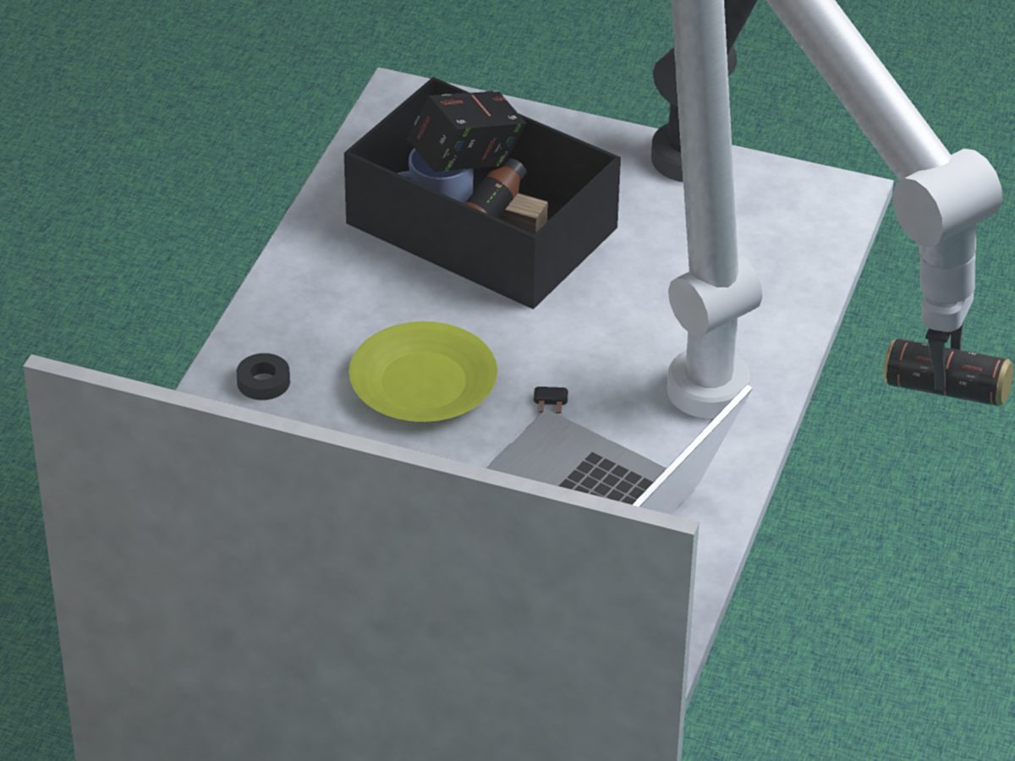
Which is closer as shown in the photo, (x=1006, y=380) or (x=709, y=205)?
(x=1006, y=380)

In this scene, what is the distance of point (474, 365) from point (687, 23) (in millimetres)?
588

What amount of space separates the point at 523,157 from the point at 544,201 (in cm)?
8.8

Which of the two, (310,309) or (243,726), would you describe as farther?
(310,309)

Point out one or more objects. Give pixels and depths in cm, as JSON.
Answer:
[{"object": "bottle", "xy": [498, 188], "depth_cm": 393.5}]

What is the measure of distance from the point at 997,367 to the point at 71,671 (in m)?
1.180

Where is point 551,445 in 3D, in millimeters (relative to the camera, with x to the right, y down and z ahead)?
(54, 79, 3695)

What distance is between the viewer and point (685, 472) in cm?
348.5

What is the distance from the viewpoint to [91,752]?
375.6 cm

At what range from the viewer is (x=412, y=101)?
4.028m

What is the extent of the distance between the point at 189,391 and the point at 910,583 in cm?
146.3

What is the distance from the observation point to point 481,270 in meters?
3.911

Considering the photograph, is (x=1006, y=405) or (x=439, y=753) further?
(x=1006, y=405)

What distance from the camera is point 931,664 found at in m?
4.644

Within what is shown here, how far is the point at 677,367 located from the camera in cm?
376.7

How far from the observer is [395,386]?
12.404 ft

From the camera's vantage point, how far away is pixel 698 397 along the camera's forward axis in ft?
12.233

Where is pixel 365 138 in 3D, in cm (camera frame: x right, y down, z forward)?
(-18.5, -31.7, 396.1)
